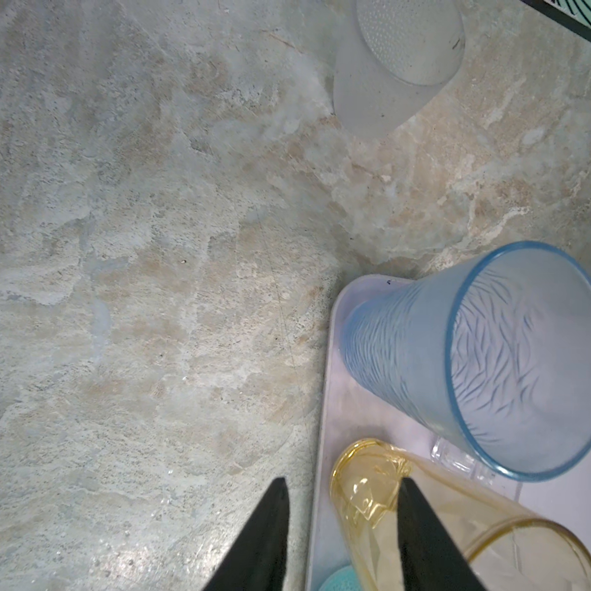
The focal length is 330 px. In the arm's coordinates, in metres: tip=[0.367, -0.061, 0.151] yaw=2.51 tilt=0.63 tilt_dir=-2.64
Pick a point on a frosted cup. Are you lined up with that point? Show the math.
Frosted cup: at (515, 384)
Spot straight below the gripper: (276, 402)
Error right in the picture ~ 0.107 m
Error up in the picture ~ 0.020 m
Picture right, in the arm's axes = (cos(yaw), sin(yaw)) = (cos(2.51), sin(2.51)) = (-0.807, 0.590)
Picture up, in the arm's axes = (-sin(yaw), cos(yaw)) = (-0.590, -0.807)
Move = error right * picture right + error up * picture up = 0.107 * (-0.807, 0.590) + 0.020 * (-0.590, -0.807) = (-0.098, 0.047) m
Target = tip + move = (0.367, -0.061) + (-0.098, 0.047) = (0.269, -0.014) m
Distance to move = sqrt((-0.098)**2 + 0.047**2) = 0.109 m
Lined up (within 0.02 m)? 0.109 >= 0.02, so no
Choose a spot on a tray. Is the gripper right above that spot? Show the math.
Tray: at (357, 415)
Spot straight below the gripper: (276, 402)
Error right in the picture ~ 0.059 m
Error up in the picture ~ -0.011 m
Picture right, in the arm's axes = (cos(yaw), sin(yaw)) = (cos(2.51), sin(2.51)) = (-0.807, 0.590)
Picture up, in the arm's axes = (-sin(yaw), cos(yaw)) = (-0.590, -0.807)
Move = error right * picture right + error up * picture up = 0.059 * (-0.807, 0.590) + (-0.011) * (-0.590, -0.807) = (-0.041, 0.044) m
Target = tip + move = (0.367, -0.061) + (-0.041, 0.044) = (0.326, -0.017) m
Distance to move = sqrt((-0.041)**2 + 0.044**2) = 0.060 m
Lined up (within 0.02 m)? 0.060 >= 0.02, so no
